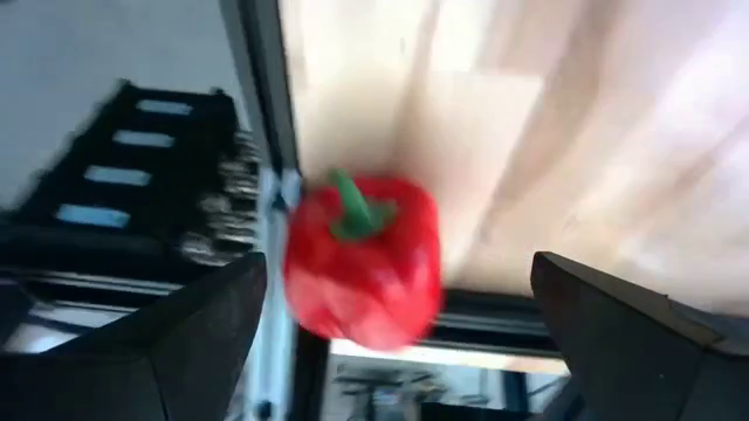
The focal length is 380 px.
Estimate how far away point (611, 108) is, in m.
0.15
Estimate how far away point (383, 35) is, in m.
0.13
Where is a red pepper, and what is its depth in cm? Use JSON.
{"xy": [363, 249], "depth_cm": 14.9}
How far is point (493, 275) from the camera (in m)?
0.25
